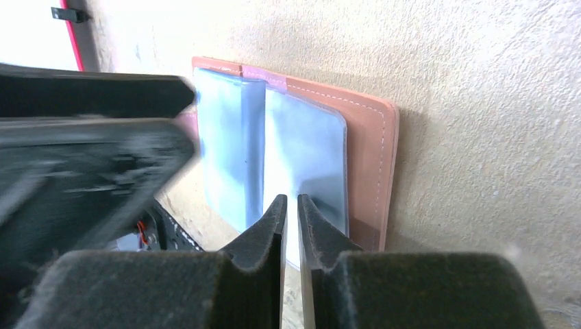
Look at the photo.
> Which one is closer up, point column 188, row 184 or point column 508, row 25?
[A] point column 508, row 25
[B] point column 188, row 184
[A]
> How far is point column 72, row 242 from where the picture was taken?
[A] 17 centimetres
[B] 8 centimetres
[B]
> Estimate the distance between the camera and point column 544, row 115.
[A] 2 centimetres
[B] 4 centimetres
[C] 14 centimetres
[D] 8 centimetres
[D]
